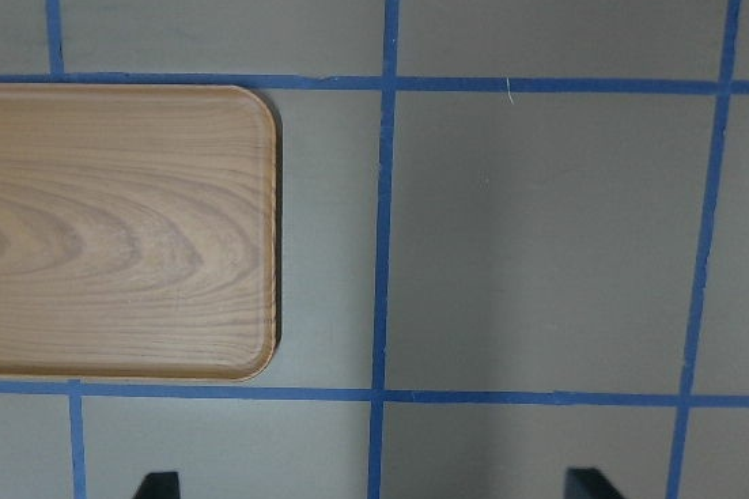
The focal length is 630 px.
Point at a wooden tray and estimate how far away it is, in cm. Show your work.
Position in the image: (75, 229)
Opposite edges: (77, 374), (80, 86)
Apparent span = √((80 - 77)² + (374 - 86)²) = 288 px
True span ≈ 22.3 cm
Depth = focal length × true span / apparent span = 630 × 22.3 / 288 = 48.8 cm
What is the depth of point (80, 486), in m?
0.519
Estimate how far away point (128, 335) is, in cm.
49.4
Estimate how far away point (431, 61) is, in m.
0.454
